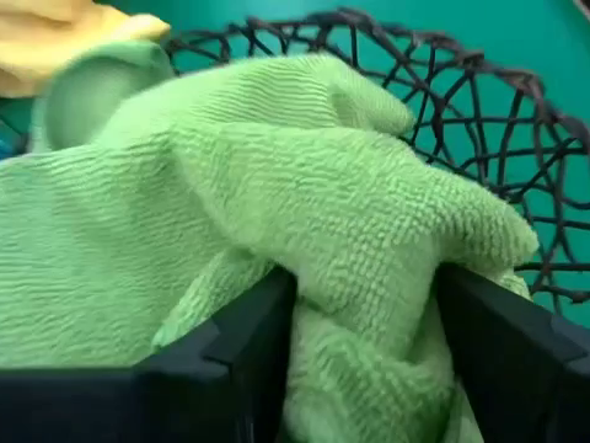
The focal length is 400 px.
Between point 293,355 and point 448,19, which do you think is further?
point 448,19

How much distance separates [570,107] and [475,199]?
0.28 metres

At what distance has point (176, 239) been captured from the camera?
101mm

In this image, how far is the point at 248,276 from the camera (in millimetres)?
92

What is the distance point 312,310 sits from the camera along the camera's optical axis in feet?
0.28

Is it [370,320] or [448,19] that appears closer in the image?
[370,320]

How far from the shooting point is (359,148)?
0.09 m

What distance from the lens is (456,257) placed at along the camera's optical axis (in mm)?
85

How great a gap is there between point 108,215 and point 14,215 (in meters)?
0.02

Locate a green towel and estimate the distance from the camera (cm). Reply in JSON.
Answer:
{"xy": [363, 246], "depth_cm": 7.8}

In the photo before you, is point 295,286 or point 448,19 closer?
point 295,286

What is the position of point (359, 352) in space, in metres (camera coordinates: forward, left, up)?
(0.077, -0.013, -0.026)

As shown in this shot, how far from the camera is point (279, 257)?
0.09 m

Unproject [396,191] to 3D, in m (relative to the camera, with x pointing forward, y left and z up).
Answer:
(0.080, -0.021, 0.006)

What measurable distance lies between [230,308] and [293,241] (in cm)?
1.8

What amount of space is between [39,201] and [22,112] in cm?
32.8

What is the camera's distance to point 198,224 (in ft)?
0.33

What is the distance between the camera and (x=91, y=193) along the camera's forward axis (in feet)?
0.33
